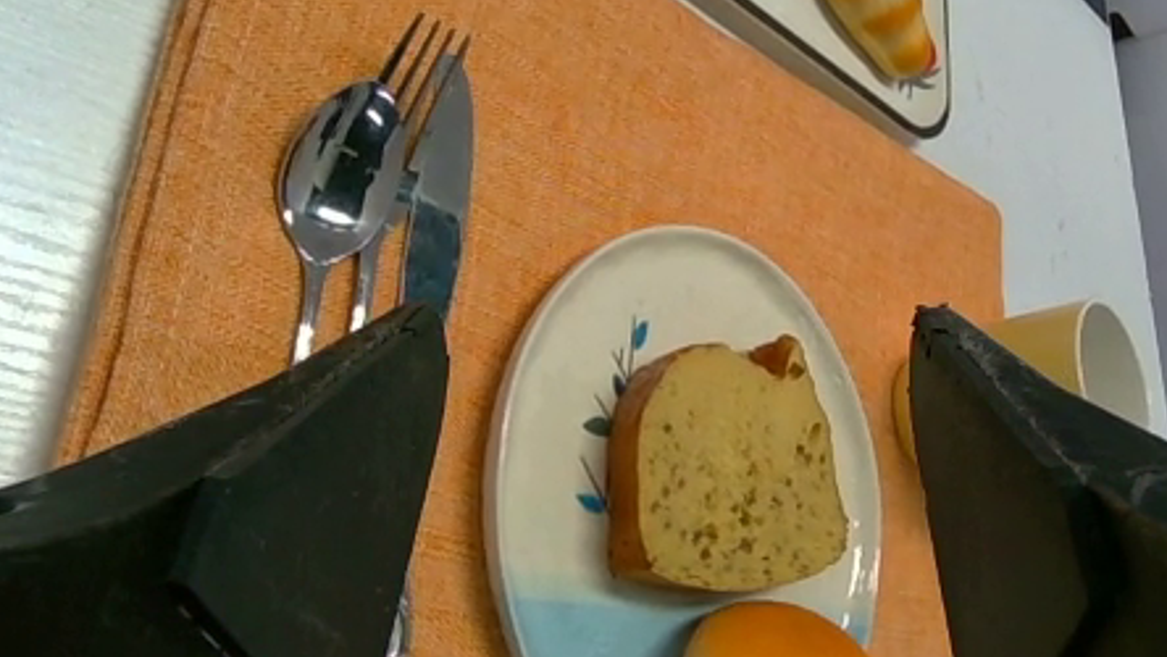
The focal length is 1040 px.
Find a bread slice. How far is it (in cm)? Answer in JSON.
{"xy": [721, 458], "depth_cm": 36.5}
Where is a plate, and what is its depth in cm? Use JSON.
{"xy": [592, 637], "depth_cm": 33.3}
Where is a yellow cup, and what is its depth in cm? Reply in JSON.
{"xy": [1078, 345], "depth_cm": 44.5}
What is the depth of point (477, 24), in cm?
36.4
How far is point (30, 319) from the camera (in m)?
0.247
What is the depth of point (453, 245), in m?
0.337
